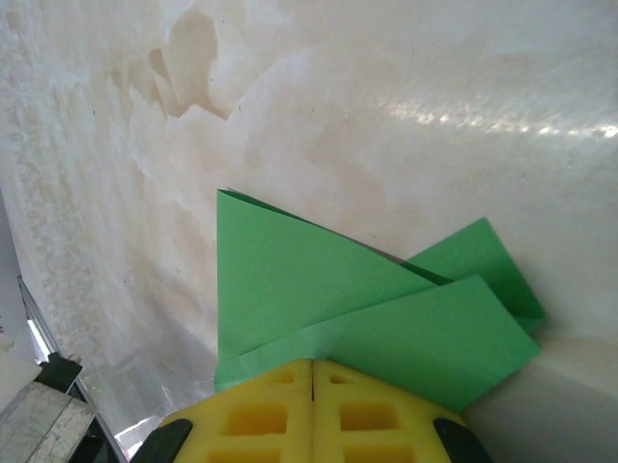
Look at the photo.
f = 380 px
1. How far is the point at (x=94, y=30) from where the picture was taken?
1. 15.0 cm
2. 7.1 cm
1.
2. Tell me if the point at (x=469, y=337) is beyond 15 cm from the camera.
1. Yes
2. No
2.
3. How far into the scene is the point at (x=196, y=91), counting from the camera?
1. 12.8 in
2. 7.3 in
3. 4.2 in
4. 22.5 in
3.
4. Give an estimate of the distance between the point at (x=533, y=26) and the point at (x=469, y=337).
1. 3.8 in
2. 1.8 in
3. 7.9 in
2.
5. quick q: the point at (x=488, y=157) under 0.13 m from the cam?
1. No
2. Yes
2.
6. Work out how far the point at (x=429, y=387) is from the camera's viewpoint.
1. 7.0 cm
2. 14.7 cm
1.
